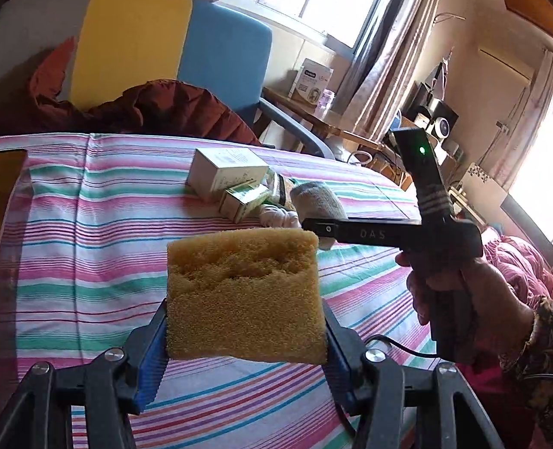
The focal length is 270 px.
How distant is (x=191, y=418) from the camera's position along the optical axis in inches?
5.05

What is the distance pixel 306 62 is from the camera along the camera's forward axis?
45.29 inches

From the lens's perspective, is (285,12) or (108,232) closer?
(108,232)

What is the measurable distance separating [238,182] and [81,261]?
0.215m

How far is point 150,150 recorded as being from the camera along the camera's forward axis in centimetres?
36.7

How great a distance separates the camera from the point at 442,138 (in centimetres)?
214.1

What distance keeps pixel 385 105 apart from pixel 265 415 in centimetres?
186.9

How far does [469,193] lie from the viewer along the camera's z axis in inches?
92.16

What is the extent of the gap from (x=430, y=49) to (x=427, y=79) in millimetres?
365

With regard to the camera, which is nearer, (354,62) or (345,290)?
(345,290)

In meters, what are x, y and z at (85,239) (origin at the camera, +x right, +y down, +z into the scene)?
(-0.175, 0.013, 0.198)

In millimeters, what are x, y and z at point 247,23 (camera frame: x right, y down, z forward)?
(-86, -812, 840)

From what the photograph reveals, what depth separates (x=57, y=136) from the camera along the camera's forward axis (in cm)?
29.5

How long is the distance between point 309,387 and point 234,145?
1.495ft

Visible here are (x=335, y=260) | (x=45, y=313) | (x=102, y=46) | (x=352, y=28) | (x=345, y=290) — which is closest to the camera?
(x=45, y=313)

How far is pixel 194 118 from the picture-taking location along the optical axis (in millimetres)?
577

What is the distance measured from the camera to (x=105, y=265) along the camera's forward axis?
189mm
